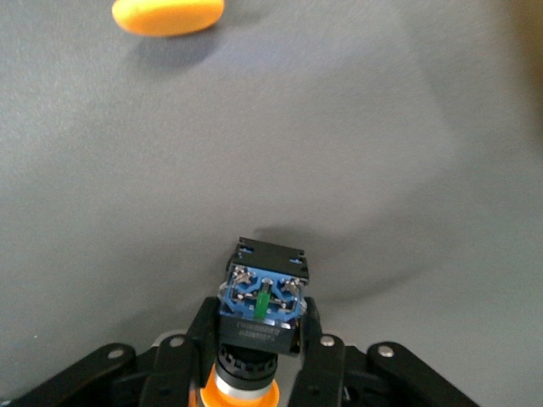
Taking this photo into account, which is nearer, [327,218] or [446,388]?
[446,388]

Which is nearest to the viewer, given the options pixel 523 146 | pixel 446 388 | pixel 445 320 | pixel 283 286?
pixel 446 388

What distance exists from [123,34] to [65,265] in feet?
0.387

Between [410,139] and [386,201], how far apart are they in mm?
32

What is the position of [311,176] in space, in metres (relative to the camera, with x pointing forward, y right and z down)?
(0.161, 0.019, -0.014)

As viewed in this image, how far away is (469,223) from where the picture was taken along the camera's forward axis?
0.173m

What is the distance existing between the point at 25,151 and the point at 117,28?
0.234 feet

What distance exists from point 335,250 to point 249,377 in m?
0.074

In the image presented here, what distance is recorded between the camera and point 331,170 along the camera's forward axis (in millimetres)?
160

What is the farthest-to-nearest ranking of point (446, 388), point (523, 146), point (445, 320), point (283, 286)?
point (445, 320) > point (523, 146) > point (283, 286) > point (446, 388)

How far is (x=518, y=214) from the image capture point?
0.172 meters

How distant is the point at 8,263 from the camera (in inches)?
6.62

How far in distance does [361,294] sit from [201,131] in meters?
0.122

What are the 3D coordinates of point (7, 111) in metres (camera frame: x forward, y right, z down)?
(0.144, -0.118, -0.041)

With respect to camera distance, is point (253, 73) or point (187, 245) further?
point (187, 245)

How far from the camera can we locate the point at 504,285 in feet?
0.612

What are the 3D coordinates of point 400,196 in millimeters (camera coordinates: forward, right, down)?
(166, 64, -4)

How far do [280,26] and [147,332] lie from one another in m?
0.173

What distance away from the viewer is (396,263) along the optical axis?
179 millimetres

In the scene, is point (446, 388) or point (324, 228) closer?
point (446, 388)

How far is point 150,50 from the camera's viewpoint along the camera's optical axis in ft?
0.456

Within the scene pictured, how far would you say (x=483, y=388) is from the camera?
0.212 metres

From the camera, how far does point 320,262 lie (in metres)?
0.176
